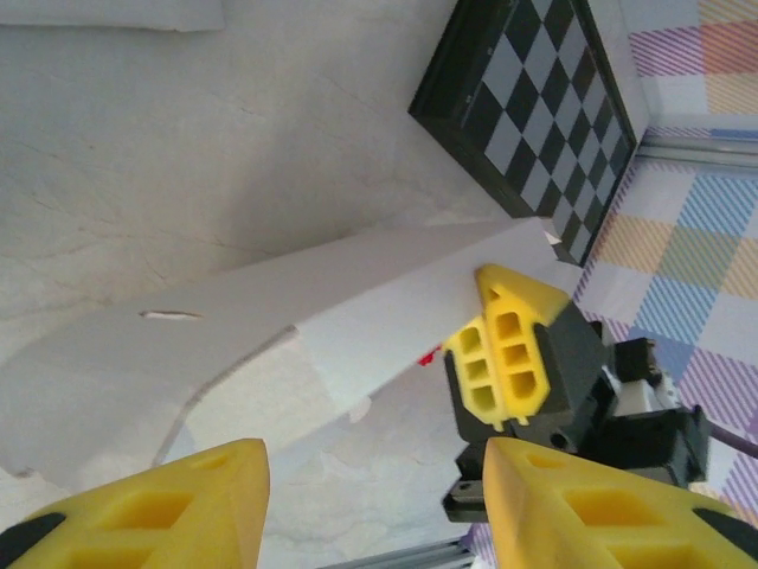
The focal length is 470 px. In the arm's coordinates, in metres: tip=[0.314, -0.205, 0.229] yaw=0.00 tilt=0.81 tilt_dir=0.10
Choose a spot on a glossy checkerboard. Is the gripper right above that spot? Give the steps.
Glossy checkerboard: pixel (533, 107)
Spot straight below the gripper: (251, 377)
Gap right in the picture ≈ 0.358 m
Gap up in the picture ≈ 0.060 m
Picture right, in the arm's axes = (cos(yaw), sin(yaw)) = (cos(0.00), sin(0.00)) = (1.000, 0.000)
Picture up, in the arm's axes = (-sin(yaw), cos(yaw)) = (0.000, 1.000)
Move = gap right × picture right + gap up × picture up = 0.358 × (1.000, 0.000) + 0.060 × (0.000, 1.000) = (0.358, 0.060) m
New position = tip + move = (0.314, -0.205) + (0.358, 0.060) = (0.672, -0.145) m
Distance to move = √(0.358² + 0.060²) = 0.363 m
Lined up (within 0.02 m)? 0.363 ≥ 0.02, so no
